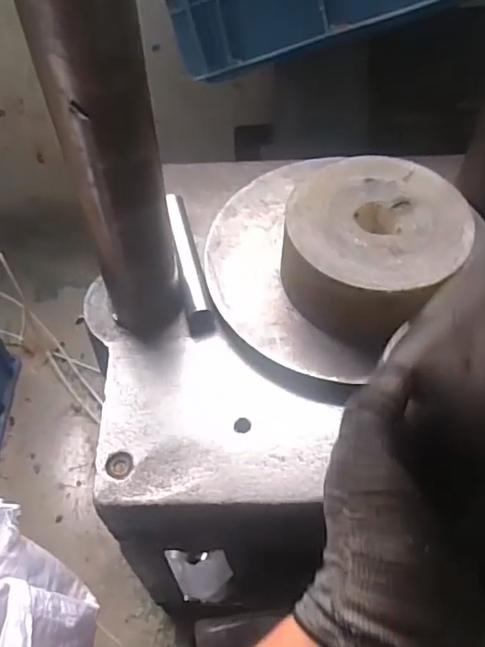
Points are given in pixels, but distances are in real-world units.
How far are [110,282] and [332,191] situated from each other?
200 mm

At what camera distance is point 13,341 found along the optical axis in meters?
1.026

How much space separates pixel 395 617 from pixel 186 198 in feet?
1.521

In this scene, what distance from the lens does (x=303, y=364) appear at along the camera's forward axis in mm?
484

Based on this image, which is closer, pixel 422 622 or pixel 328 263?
pixel 422 622

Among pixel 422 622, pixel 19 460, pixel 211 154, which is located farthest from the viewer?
pixel 211 154

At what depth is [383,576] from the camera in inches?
10.06

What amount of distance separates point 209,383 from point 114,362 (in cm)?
8.5

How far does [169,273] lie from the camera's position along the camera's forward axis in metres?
0.501

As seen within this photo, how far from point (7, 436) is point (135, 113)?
72.7 centimetres

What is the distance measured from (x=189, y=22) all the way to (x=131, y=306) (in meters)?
0.326

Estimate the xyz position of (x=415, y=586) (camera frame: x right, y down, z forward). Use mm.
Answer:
(76, 115, 258)

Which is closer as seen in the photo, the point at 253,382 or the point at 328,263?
the point at 328,263

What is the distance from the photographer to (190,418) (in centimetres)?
48.1

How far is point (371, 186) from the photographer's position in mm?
501

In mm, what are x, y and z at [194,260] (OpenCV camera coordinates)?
(-45, -58, 547)

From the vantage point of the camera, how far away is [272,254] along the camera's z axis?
1.806 ft

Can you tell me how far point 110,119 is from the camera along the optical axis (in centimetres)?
35.7

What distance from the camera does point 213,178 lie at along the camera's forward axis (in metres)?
0.636

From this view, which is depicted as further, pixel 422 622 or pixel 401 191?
pixel 401 191

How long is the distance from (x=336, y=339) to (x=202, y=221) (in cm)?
19.2

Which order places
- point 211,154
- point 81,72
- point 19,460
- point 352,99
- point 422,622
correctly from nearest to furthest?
point 422,622 < point 81,72 < point 352,99 < point 19,460 < point 211,154

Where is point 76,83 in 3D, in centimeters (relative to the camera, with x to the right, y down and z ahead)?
(-9.4, -13.6, 33.2)
